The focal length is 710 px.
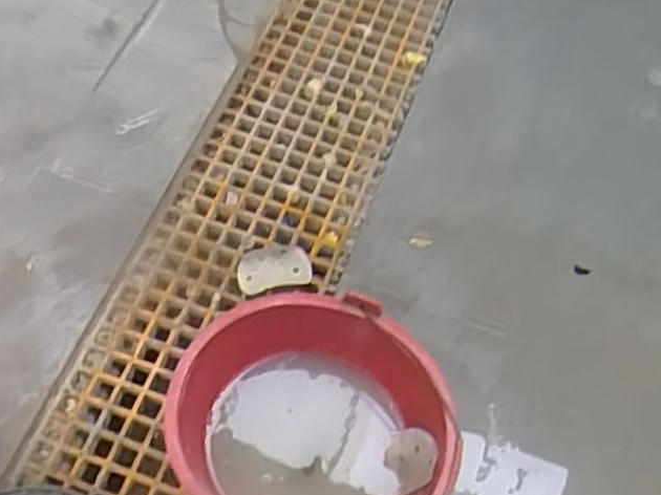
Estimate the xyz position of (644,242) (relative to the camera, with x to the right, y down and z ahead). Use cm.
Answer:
(55.0, -0.8, 124.6)

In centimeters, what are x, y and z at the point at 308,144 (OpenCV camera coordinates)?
(-4.0, -19.0, 131.3)

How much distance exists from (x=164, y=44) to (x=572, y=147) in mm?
794

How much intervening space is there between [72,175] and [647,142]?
1.06 metres

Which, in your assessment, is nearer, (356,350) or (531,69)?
(356,350)

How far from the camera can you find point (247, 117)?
1.33 metres

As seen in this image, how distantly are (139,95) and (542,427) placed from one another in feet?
2.98

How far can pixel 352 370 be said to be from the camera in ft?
3.27

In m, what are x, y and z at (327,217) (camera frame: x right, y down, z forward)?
(-0.005, -0.052, 1.253)

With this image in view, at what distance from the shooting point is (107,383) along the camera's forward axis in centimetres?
110.0

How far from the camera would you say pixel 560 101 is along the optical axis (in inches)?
53.41

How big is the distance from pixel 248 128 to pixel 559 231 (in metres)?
0.59

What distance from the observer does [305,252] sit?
3.974 feet

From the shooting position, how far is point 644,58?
4.687 feet

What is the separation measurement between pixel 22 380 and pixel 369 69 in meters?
0.82

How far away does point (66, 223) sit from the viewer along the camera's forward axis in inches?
47.47

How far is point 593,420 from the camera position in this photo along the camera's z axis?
1105mm

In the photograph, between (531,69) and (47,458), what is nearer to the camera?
(47,458)

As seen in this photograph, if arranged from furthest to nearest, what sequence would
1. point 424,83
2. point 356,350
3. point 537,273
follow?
point 424,83 → point 537,273 → point 356,350

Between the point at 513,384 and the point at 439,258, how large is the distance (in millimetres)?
242

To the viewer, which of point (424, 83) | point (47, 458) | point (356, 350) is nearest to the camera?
point (356, 350)

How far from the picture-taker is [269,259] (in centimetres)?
119.4
